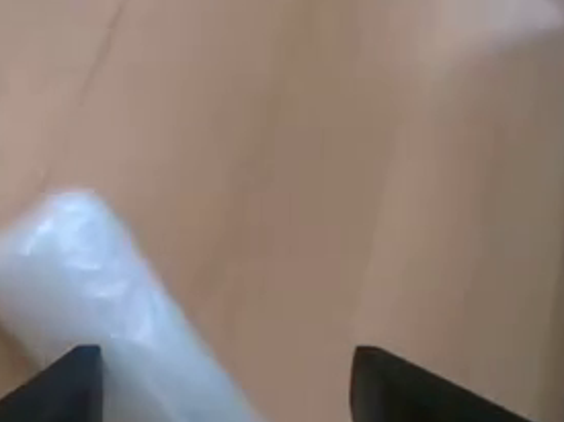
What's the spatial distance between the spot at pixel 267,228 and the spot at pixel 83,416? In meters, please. 0.084 m
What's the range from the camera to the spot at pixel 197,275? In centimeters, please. 14.2 cm
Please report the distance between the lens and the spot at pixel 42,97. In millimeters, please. 125 mm
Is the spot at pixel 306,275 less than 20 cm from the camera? yep
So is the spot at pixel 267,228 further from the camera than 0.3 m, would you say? nope
